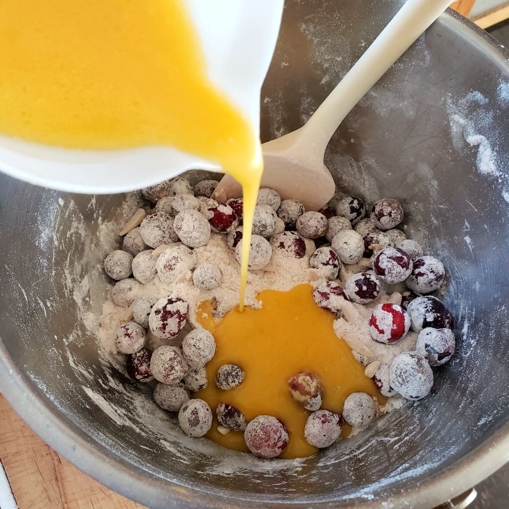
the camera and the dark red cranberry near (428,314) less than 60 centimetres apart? Yes
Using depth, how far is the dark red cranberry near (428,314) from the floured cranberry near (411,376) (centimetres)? 2.8 centimetres
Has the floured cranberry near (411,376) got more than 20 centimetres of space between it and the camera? Yes
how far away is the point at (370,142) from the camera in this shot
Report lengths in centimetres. 30.5 centimetres
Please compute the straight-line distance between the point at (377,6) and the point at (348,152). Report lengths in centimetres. 6.4 centimetres
